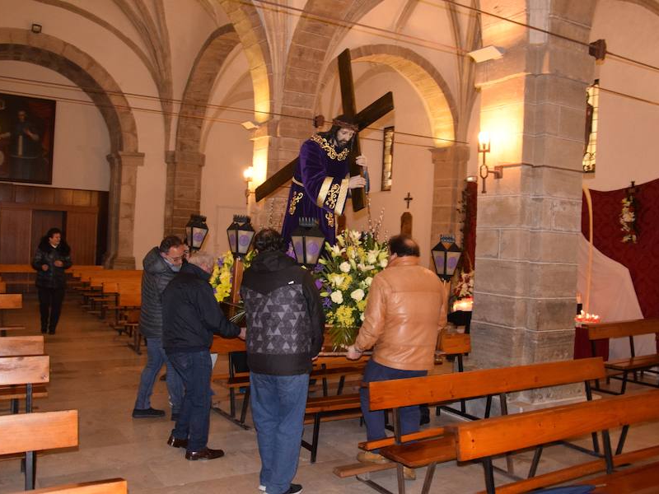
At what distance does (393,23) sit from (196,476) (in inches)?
458

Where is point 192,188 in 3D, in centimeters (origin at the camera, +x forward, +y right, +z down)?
(1713, -379, -160)

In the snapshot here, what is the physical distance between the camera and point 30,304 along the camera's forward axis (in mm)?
14322

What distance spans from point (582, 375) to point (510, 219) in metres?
1.71

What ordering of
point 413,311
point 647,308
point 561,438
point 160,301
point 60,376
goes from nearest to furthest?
point 561,438 < point 413,311 < point 160,301 < point 60,376 < point 647,308

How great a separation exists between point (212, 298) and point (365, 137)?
15.1 meters

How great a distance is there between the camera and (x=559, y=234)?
604cm

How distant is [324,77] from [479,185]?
23.3 feet

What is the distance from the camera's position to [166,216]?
56.1 ft

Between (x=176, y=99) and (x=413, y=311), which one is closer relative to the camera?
(x=413, y=311)

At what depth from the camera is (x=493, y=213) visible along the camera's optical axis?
6.23 metres

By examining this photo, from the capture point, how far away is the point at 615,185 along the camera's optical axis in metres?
11.4

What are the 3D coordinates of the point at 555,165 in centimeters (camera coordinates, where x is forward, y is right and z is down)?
(598, 216, -77)

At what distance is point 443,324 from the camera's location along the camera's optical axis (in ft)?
15.6

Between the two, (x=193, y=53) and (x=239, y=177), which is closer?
(x=193, y=53)

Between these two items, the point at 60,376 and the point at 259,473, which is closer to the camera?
the point at 259,473

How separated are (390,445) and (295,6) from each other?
8.64m

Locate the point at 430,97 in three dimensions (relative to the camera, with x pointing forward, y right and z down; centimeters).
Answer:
(1489, 241, -357)

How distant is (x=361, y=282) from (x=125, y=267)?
497 inches

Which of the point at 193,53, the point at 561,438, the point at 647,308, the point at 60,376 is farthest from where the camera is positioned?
the point at 193,53

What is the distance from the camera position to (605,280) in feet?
33.7

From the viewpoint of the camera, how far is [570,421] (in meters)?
3.39

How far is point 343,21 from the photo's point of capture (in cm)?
1191
